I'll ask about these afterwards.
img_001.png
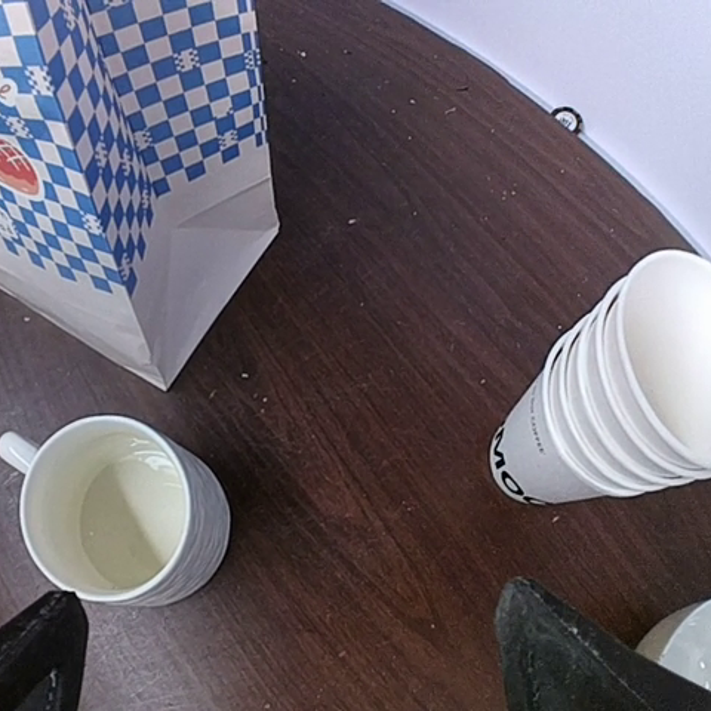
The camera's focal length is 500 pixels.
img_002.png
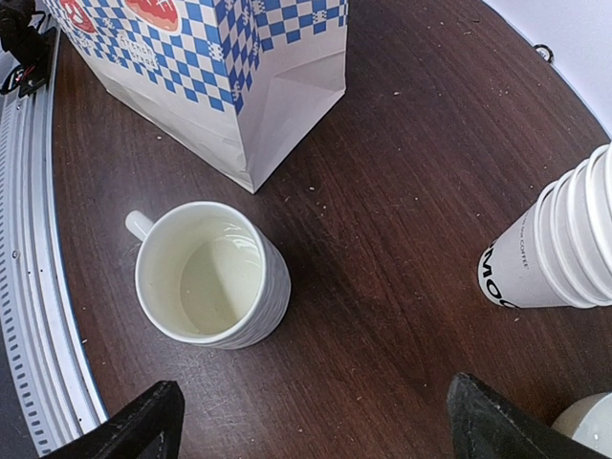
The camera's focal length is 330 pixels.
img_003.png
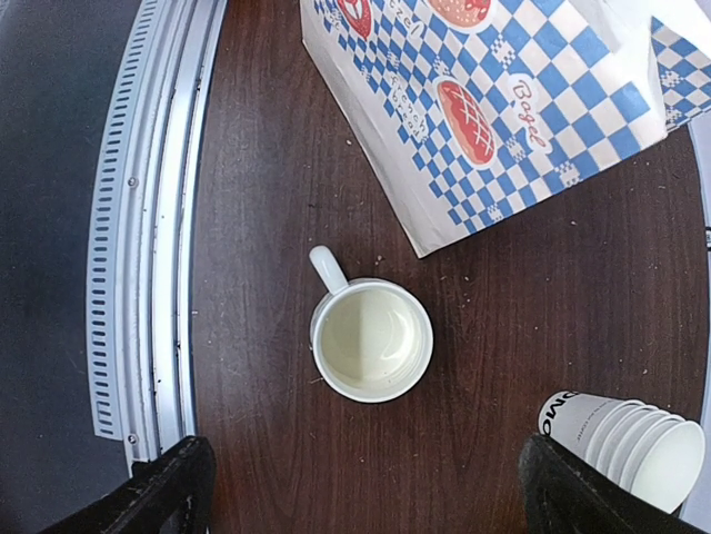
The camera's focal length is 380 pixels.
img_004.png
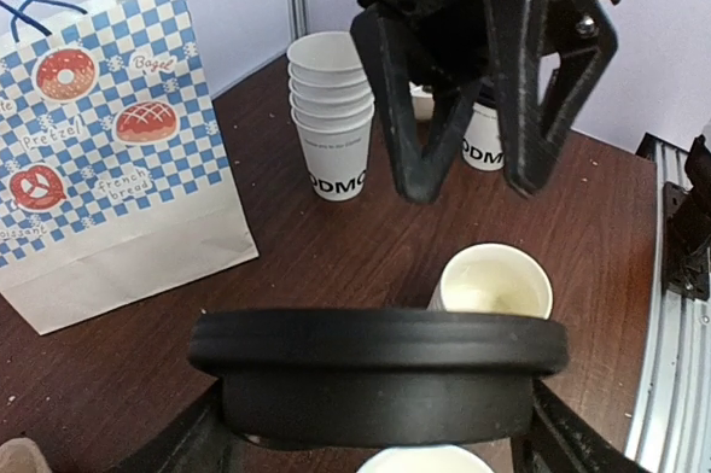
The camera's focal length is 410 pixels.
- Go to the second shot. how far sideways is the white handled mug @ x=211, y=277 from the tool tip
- Around 9 cm left.
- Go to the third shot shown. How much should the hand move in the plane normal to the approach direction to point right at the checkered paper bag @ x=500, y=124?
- 7 cm right and 8 cm up.
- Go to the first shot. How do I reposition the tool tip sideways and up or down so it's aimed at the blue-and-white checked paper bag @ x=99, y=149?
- Move 8 cm left and 9 cm up to align with the blue-and-white checked paper bag @ x=99, y=149.
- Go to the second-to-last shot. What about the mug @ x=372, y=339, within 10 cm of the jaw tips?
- no
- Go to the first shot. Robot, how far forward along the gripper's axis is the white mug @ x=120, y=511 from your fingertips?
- 16 cm from the fingertips.
